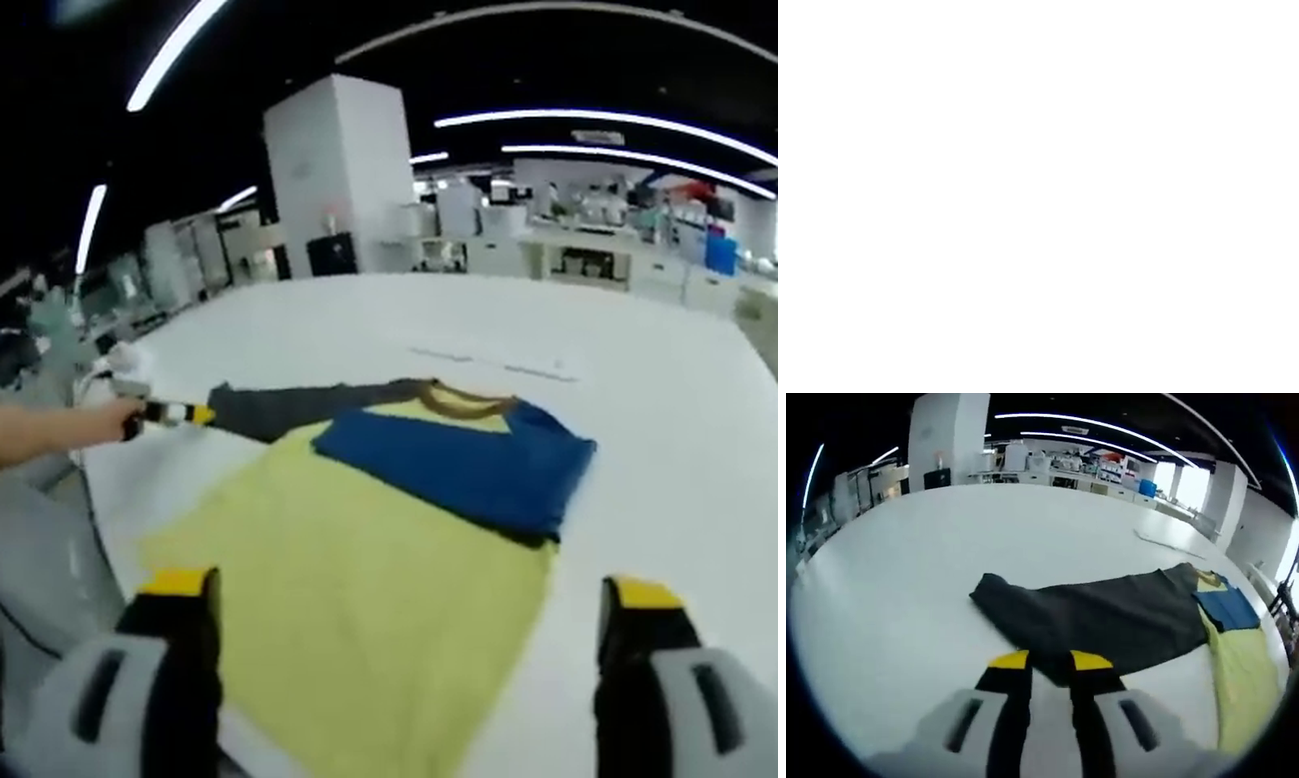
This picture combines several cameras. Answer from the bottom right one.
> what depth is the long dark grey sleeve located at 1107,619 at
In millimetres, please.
Roughly 158 mm.
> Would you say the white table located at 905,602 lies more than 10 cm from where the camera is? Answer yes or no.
yes
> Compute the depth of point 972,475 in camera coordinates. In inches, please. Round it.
Roughly 77 in.
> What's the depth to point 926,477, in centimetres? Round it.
It's about 150 cm away.
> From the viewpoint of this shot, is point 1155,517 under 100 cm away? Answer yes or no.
yes
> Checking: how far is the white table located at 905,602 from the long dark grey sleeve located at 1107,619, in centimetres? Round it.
Somewhere around 23 cm.
